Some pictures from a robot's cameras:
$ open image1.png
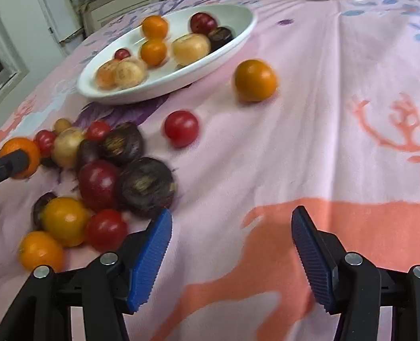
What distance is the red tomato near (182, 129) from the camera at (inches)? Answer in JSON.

{"answer_in": 7.2}

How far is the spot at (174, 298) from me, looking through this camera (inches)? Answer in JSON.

{"answer_in": 4.8}

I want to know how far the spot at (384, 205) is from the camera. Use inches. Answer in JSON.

{"answer_in": 4.5}

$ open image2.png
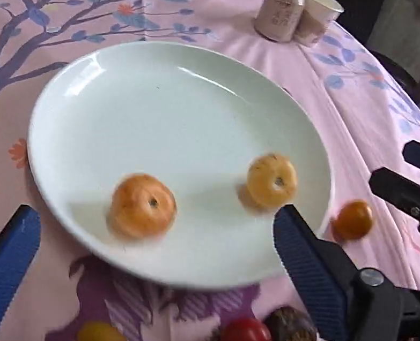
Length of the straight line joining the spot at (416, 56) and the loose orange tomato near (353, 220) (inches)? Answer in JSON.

{"answer_in": 60.2}

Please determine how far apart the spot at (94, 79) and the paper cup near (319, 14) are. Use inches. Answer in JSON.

{"answer_in": 14.7}

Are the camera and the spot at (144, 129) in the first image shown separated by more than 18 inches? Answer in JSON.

{"answer": false}

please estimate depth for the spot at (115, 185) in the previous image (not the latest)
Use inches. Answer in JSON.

{"answer_in": 6.3}

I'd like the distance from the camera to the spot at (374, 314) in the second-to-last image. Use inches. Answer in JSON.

{"answer_in": 1.8}

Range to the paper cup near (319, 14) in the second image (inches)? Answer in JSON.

{"answer_in": 18.2}

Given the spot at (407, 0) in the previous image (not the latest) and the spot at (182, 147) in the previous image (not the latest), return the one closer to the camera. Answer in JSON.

{"answer": "spot at (182, 147) in the previous image (not the latest)"}

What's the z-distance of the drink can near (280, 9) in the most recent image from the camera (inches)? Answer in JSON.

{"answer_in": 17.6}

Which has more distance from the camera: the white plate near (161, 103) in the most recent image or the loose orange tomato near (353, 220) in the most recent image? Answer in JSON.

{"answer": "white plate"}

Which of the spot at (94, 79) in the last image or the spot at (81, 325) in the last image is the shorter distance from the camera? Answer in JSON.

{"answer": "spot at (81, 325) in the last image"}

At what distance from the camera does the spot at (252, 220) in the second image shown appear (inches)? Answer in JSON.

{"answer_in": 10.3}

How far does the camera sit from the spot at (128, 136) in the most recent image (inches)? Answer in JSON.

{"answer_in": 10.9}

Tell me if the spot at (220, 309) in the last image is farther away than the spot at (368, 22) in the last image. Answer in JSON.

{"answer": false}

